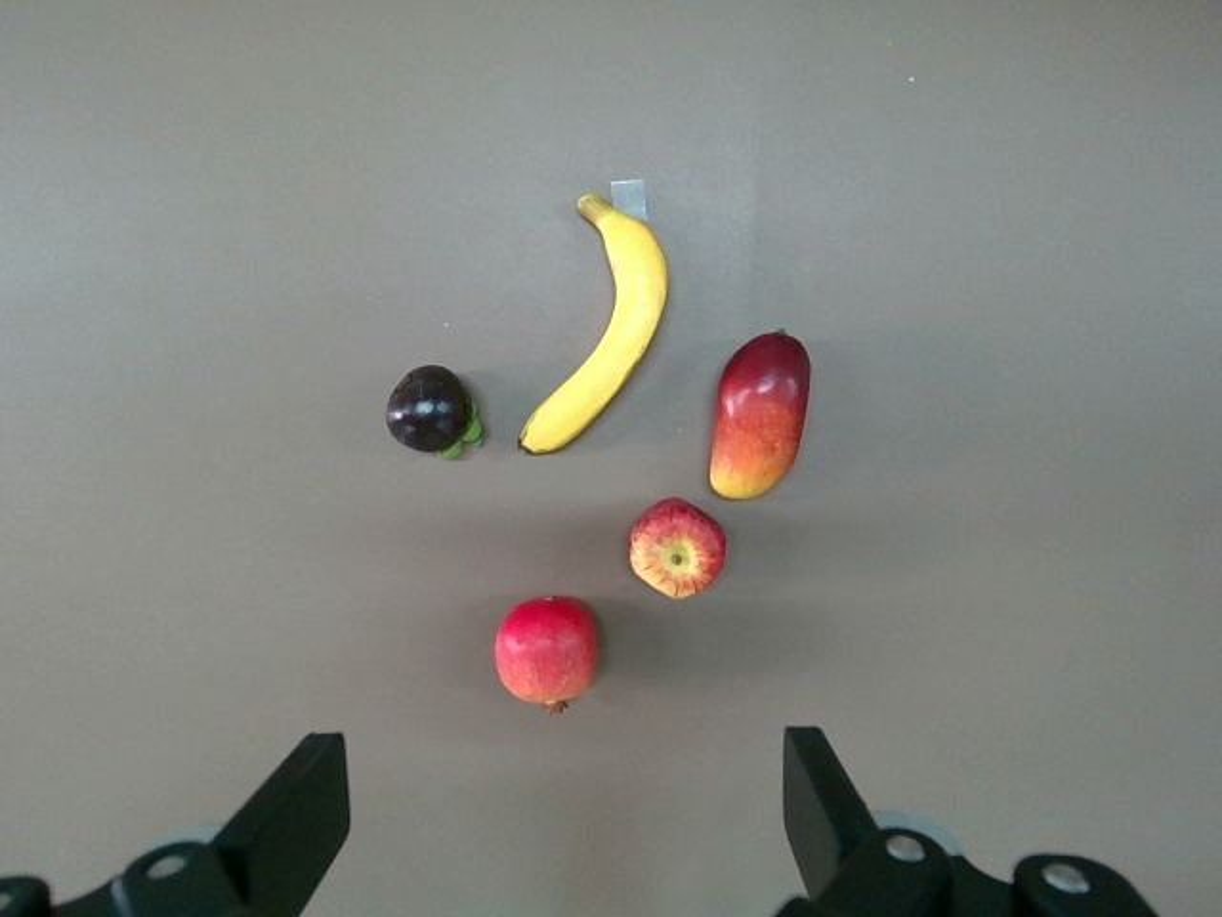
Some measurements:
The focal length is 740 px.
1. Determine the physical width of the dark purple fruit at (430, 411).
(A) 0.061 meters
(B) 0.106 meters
A
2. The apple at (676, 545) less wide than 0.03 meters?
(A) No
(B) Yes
A
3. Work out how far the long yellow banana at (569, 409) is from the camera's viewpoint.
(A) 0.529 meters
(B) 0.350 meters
A
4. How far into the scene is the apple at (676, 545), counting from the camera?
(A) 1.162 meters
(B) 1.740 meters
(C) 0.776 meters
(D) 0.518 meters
D
